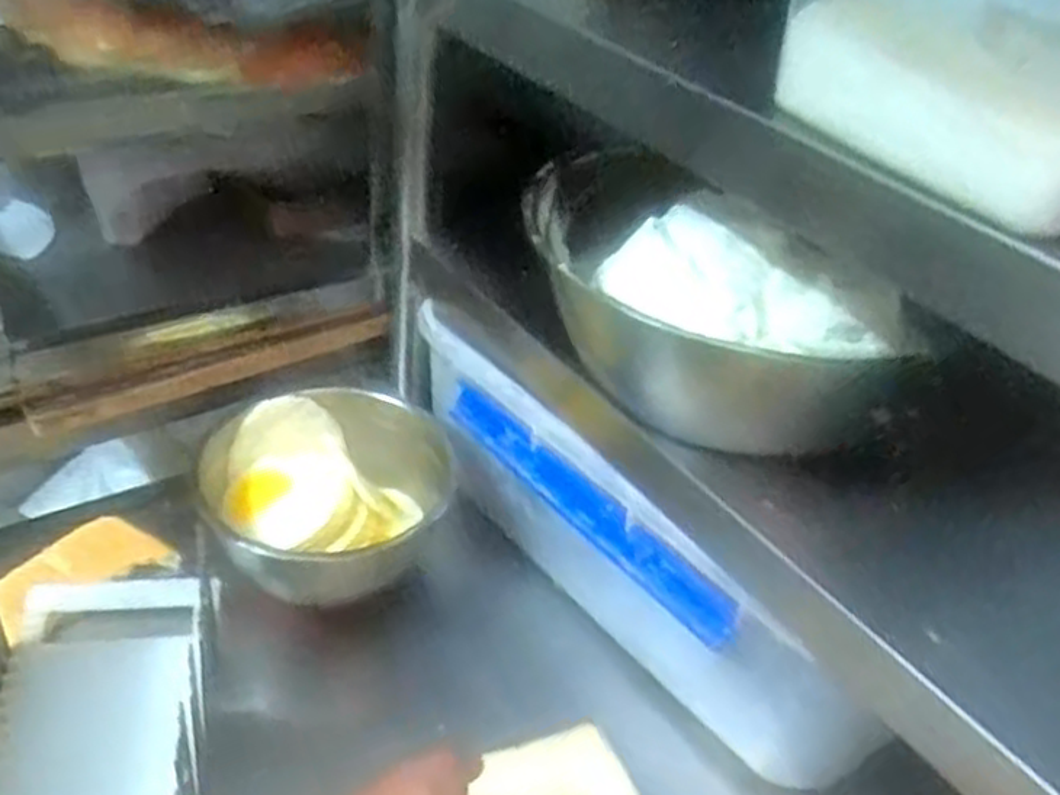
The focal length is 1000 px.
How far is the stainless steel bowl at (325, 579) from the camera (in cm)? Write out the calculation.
Opposite edges: (196, 484), (456, 484)
Real size ≈ 18.2 cm
Size in the image = 456 - 196 = 260 px
Depth = focal length · real size / size in the image = 1000 · 18.2 / 260 = 70.0 cm
